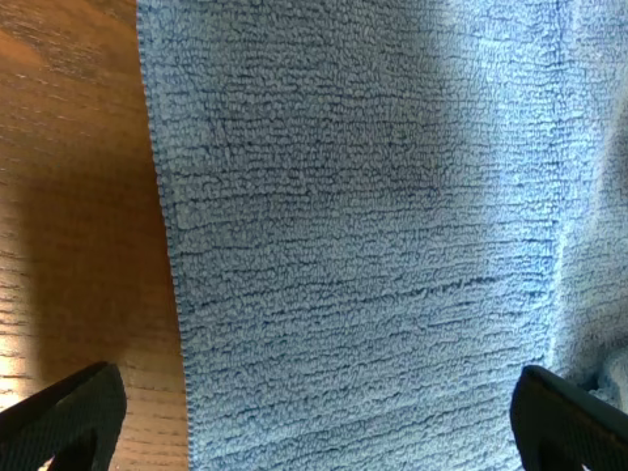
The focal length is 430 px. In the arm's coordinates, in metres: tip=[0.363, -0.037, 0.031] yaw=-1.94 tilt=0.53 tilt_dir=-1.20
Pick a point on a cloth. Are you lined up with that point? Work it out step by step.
Cloth: pixel (444, 161)
Going straight down, the gripper lands at: (258, 330)
Offset right in the image ~ 0.068 m
Offset up in the image ~ 0.054 m
Image right, in the arm's axes = (cos(yaw), sin(yaw)) = (cos(-1.94), sin(-1.94)) = (-0.361, -0.933)
Image up, in the arm's axes = (-sin(yaw), cos(yaw)) = (0.933, -0.361)
Move = offset right * image right + offset up * image up = 0.068 * (-0.361, -0.933) + 0.054 * (0.933, -0.361) = (0.026, -0.083) m
Target = tip + move = (0.363, -0.037) + (0.026, -0.083) = (0.389, -0.120) m
Distance to move = sqrt(0.026**2 + (-0.083)**2) = 0.087 m
Lined up (within 0.02 m)? 0.087 >= 0.02, so no
